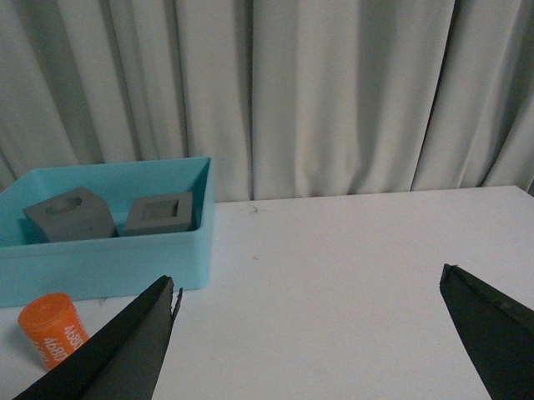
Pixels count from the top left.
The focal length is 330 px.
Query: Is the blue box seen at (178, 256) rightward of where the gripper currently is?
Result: no
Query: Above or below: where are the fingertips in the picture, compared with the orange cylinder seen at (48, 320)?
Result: The fingertips appear above the orange cylinder seen at (48, 320) in the picture.
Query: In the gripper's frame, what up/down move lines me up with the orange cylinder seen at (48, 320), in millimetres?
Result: For the arm to point straight at the orange cylinder seen at (48, 320), its up/down shift in the gripper's frame is 186 millimetres down.
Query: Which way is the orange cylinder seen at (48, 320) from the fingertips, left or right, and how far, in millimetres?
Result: Around 219 millimetres to the left.
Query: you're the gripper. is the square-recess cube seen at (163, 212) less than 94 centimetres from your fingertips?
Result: yes
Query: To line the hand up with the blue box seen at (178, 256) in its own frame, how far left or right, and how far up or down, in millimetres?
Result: The alignment correction needed for the blue box seen at (178, 256) in the gripper's frame is 120 millimetres to the left and 196 millimetres down.
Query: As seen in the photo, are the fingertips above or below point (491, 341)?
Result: In the photo, the fingertips are above point (491, 341).
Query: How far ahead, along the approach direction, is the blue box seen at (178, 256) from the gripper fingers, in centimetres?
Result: Approximately 25.2 centimetres.
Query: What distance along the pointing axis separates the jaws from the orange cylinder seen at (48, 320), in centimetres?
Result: 14.1 centimetres.
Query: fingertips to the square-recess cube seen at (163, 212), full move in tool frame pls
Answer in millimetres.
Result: Shift 159 millimetres to the left, 182 millimetres down and 333 millimetres forward.
